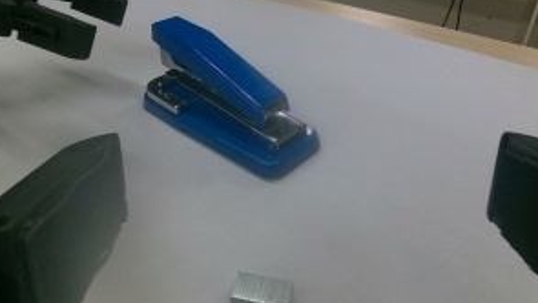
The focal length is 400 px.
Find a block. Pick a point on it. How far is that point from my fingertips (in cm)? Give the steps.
Where the fingertips would meet: pixel (302, 145), depth ≈ 11.2 cm
Block: pixel (261, 292), depth ≈ 16.2 cm
Ahead = object depth − fingertip depth = 16.2 − 11.2 = 5.0 cm
Right of the fingertips ≈ -1.3 cm
Down from the fingertips ≈ 6.3 cm
Distance = √(ahead² + right² + down²) = √(5.0² + (-1.3)² + 6.3²) = 8.1 cm
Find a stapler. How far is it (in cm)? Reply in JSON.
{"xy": [228, 95], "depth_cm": 24.1}
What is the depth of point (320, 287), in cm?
17.1
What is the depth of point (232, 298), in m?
0.159
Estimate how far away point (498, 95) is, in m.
0.302
